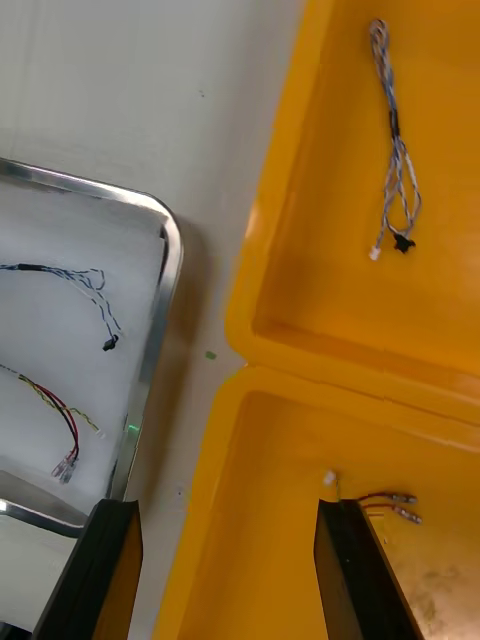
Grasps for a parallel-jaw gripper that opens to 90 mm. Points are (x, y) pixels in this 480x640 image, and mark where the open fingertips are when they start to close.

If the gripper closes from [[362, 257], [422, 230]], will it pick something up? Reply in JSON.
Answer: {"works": false, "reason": "slips"}

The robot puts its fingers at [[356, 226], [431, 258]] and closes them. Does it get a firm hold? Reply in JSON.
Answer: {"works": true}

